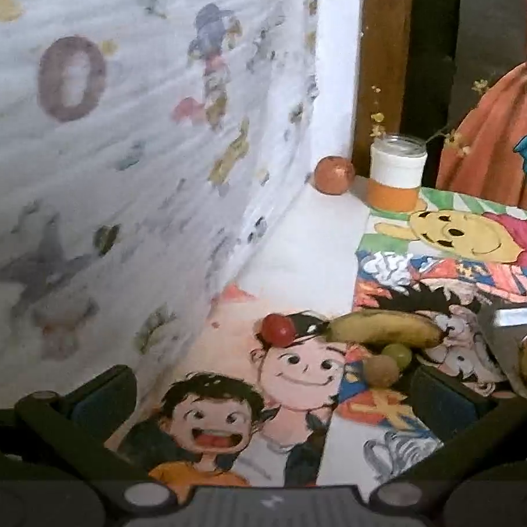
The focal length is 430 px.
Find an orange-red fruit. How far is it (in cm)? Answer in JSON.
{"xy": [335, 174], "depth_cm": 66.0}
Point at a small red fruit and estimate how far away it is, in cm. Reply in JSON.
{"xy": [277, 330], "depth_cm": 36.7}
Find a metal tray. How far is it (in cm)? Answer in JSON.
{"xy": [526, 314], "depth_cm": 41.1}
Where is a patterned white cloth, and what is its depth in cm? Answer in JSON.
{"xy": [66, 95], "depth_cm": 14.6}
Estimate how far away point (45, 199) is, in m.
0.152
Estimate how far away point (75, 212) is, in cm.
17.0
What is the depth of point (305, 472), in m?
0.265
